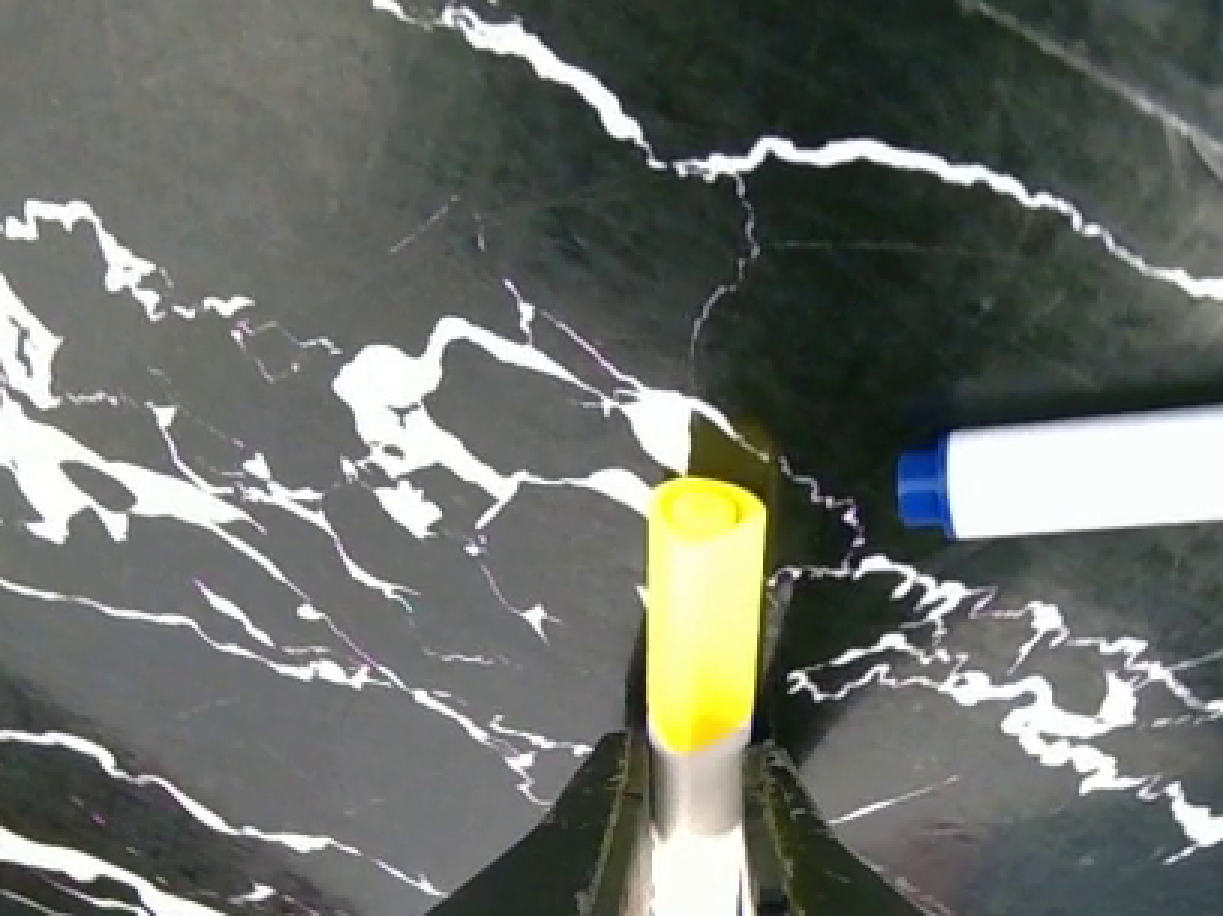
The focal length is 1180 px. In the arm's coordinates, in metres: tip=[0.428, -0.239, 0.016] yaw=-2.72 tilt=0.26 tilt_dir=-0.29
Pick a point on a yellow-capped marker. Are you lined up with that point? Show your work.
Yellow-capped marker: at (704, 521)
Spot straight below the gripper: (704, 757)
Offset right in the image ≈ 0.002 m
Offset up in the image ≈ 0.041 m
Image right, in the arm's axes = (cos(yaw), sin(yaw)) = (cos(-2.72), sin(-2.72)) = (-0.912, -0.409)
Image up, in the arm's axes = (-sin(yaw), cos(yaw)) = (0.409, -0.912)
Move = offset right × image right + offset up × image up = 0.002 × (-0.912, -0.409) + 0.041 × (0.409, -0.912) = (0.015, -0.038) m
Target = tip + move = (0.428, -0.239) + (0.015, -0.038) = (0.443, -0.277) m
Distance to move = √(0.015² + (-0.038)²) = 0.041 m
Lined up (within 0.02 m)? 0.041 ≥ 0.02, so no
